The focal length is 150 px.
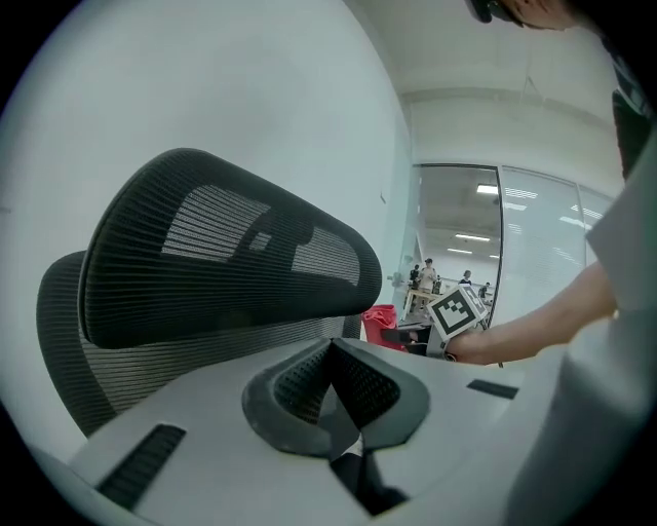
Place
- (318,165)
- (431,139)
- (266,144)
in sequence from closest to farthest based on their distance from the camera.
(266,144) < (318,165) < (431,139)

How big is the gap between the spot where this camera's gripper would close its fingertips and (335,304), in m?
0.140

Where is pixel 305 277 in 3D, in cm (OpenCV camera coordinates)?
(-3.1, 2.0, 19.7)

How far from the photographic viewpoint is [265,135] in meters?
0.239

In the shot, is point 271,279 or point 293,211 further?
point 293,211

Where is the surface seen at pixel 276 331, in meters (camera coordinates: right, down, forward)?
(-0.078, 0.102, 0.212)

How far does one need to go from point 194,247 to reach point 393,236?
104.9 cm

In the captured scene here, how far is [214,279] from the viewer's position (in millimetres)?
113

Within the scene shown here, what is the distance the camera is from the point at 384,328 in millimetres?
293

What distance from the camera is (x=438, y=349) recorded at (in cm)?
19.0

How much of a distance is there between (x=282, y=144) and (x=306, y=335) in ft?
1.264

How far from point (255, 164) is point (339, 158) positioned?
295 mm

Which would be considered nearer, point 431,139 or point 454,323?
point 454,323

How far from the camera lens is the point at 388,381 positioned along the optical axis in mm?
58

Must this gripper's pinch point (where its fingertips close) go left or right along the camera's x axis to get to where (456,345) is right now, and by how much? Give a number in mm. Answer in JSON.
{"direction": "right", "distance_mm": 182}

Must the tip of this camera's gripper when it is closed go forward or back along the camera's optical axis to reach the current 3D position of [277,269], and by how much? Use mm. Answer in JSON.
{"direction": "forward", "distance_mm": 55}

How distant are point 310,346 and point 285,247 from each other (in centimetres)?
11.4

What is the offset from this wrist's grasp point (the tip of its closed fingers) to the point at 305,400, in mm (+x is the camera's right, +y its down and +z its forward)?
(-22, 29, -36)

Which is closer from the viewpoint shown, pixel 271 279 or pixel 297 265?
pixel 271 279

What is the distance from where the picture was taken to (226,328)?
139 mm

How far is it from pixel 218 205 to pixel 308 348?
0.128 meters

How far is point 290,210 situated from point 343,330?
29.7 centimetres

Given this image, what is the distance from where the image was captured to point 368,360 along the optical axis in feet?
0.246

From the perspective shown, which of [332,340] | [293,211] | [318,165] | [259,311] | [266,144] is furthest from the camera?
[318,165]

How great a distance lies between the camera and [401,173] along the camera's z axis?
0.991m

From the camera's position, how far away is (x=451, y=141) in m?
1.260

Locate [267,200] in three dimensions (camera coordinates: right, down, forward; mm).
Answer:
(-66, -66, 153)
